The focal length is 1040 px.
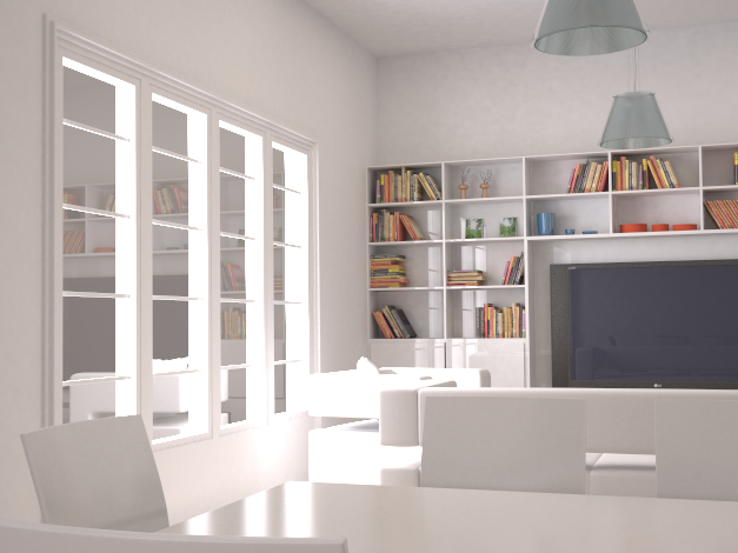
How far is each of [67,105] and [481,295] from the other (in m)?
4.74

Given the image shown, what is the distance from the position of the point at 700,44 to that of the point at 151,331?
209 inches

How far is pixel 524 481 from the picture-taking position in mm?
2999

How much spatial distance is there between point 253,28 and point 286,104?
668 millimetres

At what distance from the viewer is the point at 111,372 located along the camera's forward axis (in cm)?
509

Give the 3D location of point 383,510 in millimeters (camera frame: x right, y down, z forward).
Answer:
(32, 533, 2384)

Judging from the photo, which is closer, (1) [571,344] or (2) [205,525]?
(2) [205,525]

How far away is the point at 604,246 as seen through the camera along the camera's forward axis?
851cm

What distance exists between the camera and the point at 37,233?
447cm

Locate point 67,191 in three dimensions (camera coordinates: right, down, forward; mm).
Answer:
(-1394, -395, 4777)

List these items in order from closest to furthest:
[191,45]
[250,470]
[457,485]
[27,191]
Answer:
[457,485], [27,191], [191,45], [250,470]

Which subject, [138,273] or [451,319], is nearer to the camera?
[138,273]

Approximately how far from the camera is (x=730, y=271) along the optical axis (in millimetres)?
8134

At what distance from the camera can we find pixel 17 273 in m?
4.33

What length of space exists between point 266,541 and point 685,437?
2076 mm

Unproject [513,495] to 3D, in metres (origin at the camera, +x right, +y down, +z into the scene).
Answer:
(0.35, 0.54, 2.57)

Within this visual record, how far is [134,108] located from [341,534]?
3.66 meters

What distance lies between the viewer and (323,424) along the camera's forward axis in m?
7.74

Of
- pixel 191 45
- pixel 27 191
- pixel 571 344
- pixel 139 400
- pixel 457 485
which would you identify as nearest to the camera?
pixel 457 485

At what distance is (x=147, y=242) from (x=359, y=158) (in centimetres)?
360

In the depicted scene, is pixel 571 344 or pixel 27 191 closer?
pixel 27 191

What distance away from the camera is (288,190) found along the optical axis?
733cm

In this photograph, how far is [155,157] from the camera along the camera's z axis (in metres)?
5.57
